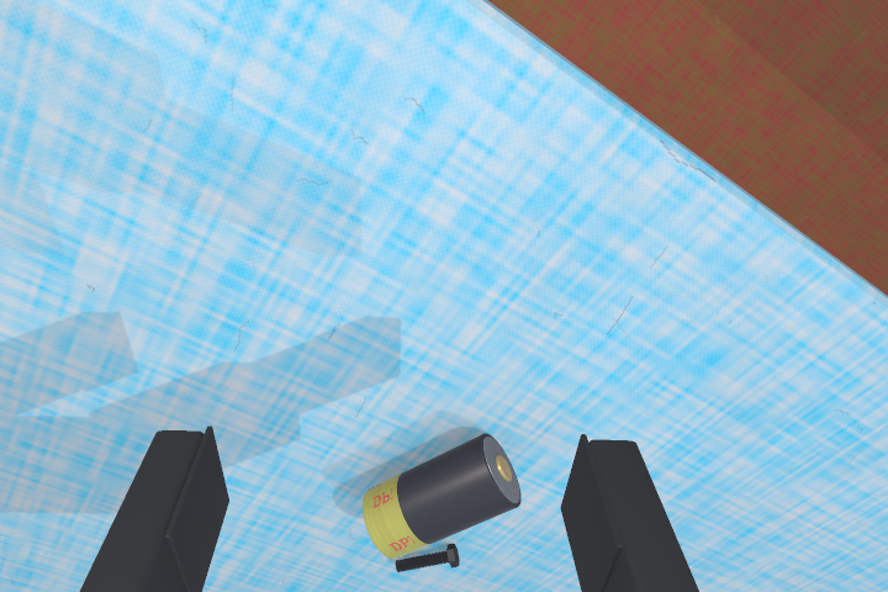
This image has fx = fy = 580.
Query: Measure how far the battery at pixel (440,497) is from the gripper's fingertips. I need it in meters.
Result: Looks like 0.082 meters.
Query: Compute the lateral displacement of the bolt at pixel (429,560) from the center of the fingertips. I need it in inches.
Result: My estimate is 0.5 inches right.
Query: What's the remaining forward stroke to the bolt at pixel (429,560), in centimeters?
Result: 6.1 centimeters more.
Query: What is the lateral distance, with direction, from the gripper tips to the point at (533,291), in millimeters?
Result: 39 millimeters right, roughly.
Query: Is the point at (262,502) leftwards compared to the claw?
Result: yes
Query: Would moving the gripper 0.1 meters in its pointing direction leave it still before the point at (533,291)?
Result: no
